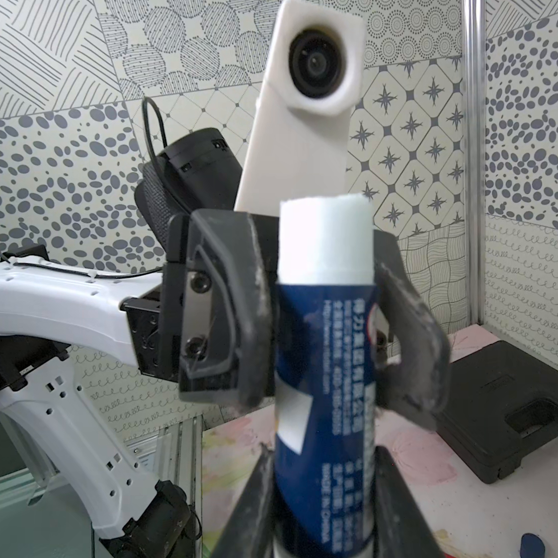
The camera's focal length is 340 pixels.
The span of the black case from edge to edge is 23 centimetres.
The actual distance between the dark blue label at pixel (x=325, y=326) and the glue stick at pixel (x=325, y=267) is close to 1 centimetre.
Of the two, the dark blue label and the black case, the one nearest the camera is the dark blue label.
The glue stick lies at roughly 7 centimetres from the camera.
